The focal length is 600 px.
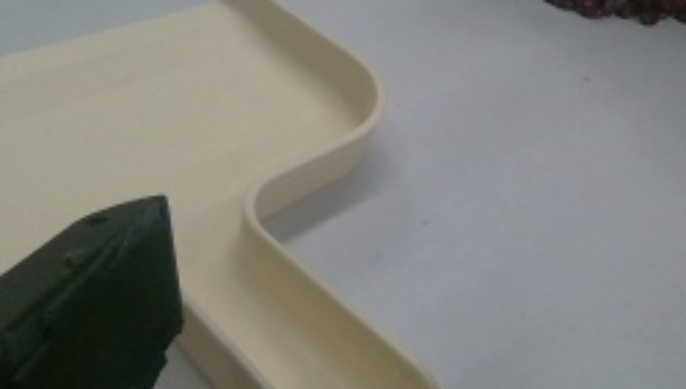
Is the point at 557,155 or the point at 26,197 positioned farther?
the point at 557,155

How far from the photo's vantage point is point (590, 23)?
29.7cm

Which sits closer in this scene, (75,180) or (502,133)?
(75,180)

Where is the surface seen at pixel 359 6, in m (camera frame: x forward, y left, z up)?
(0.268, -0.008, 0.083)

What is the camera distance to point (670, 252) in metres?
0.183

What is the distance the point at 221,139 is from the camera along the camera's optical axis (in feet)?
0.615

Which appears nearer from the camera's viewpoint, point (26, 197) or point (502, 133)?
point (26, 197)

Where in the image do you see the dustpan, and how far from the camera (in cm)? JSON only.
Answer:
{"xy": [100, 153], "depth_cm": 17.5}

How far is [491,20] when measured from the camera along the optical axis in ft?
0.919

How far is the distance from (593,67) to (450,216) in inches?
5.27

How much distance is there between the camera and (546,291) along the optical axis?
16.4 centimetres

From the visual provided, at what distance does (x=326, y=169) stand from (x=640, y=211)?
110 mm

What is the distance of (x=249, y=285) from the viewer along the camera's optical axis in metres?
0.150

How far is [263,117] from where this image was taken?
198 millimetres

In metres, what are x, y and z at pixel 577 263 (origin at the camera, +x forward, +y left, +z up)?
(0.174, -0.071, -0.021)

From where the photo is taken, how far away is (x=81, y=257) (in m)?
0.072

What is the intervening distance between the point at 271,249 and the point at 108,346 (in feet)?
0.244

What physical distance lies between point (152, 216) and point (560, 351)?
0.113 metres
